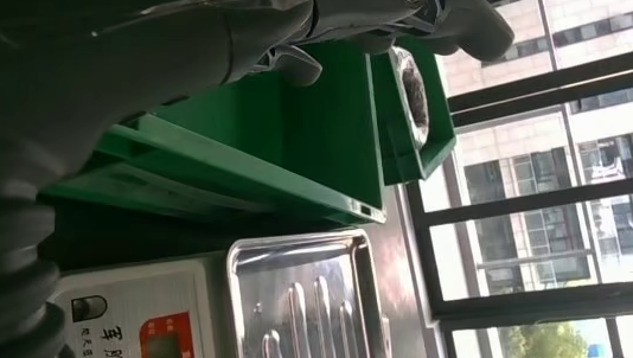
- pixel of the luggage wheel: Not found.
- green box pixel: (304, 132)
